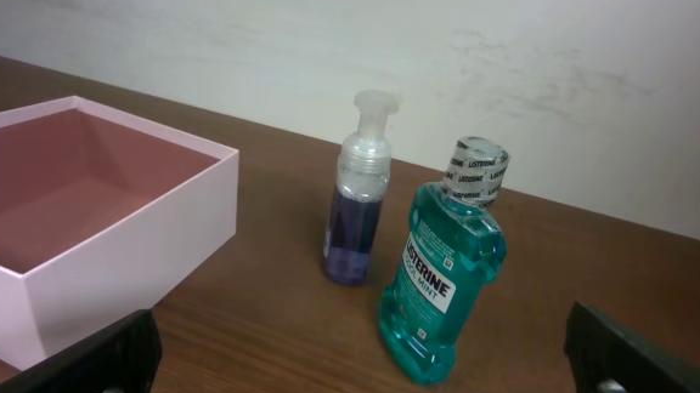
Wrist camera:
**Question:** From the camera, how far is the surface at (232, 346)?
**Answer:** ~286 mm

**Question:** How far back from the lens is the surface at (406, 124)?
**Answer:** ~602 mm

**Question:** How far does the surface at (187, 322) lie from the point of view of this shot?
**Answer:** ~296 mm

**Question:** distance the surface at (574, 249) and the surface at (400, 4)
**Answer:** ~390 mm

